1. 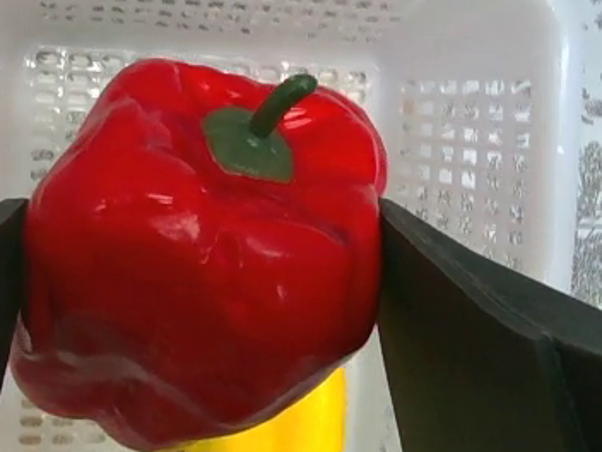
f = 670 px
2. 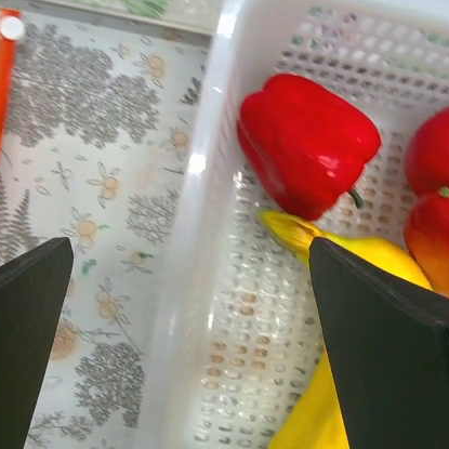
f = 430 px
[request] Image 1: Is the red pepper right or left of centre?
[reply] left
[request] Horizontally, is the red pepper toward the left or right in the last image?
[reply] right
